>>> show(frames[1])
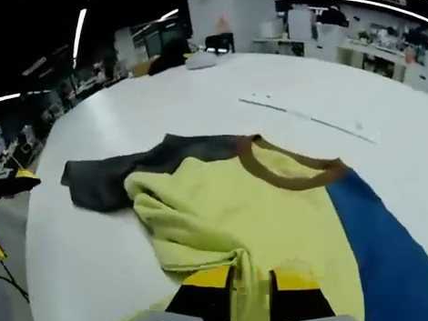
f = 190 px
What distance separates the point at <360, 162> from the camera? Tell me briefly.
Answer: About 8.0 inches.
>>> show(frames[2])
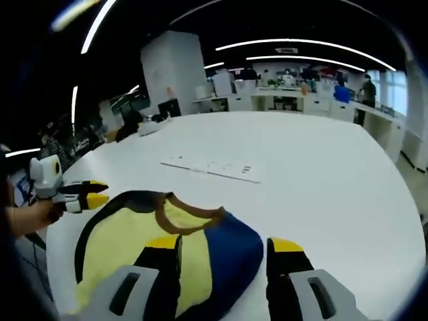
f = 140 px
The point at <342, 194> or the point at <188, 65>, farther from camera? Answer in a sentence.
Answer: The point at <188, 65> lies farther out.
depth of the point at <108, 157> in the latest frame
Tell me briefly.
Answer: About 24.3 inches from the camera.
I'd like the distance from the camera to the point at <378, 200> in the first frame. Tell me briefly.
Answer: About 5.8 inches.
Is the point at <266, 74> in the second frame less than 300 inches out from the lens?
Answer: yes
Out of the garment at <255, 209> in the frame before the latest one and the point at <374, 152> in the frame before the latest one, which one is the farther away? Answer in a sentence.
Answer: The point at <374, 152> in the frame before the latest one is farther.
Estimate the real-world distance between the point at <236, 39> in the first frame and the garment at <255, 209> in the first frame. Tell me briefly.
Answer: Straight line: 118.9 inches.
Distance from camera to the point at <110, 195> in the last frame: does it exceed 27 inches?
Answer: no
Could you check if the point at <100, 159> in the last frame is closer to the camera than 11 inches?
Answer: no
